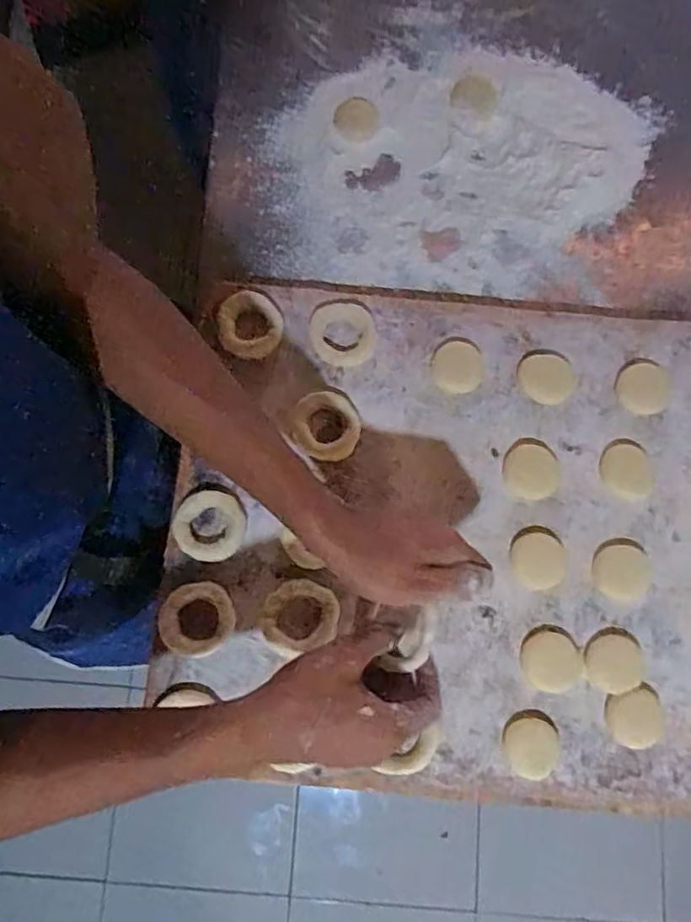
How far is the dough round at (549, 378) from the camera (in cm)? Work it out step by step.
Edges: (517, 378), (575, 378)
Physical span ≈ 5.2 cm
Span in the image = 575 - 517 = 58 px
Focal length ≈ 610 px
Distance = focal length × physical span / span in the image = 610 × 5.2 / 58 = 54.7 cm
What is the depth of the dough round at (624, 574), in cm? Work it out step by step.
Edges: (620, 539), (620, 601)
Physical span ≈ 5.1 cm
Span in the image = 601 - 539 = 62 px
Distance = focal length × physical span / span in the image = 610 × 5.1 / 62 = 50.2 cm
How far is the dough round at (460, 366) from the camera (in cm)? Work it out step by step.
Edges: (456, 338), (456, 395)
Physical span ≈ 5.0 cm
Span in the image = 395 - 338 = 57 px
Distance = focal length × physical span / span in the image = 610 × 5.0 / 57 = 53.5 cm
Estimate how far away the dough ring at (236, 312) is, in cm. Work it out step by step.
Edges: (249, 289), (249, 360)
Physical span ≈ 6.3 cm
Span in the image = 360 - 289 = 71 px
Distance = focal length × physical span / span in the image = 610 × 6.3 / 71 = 54.1 cm
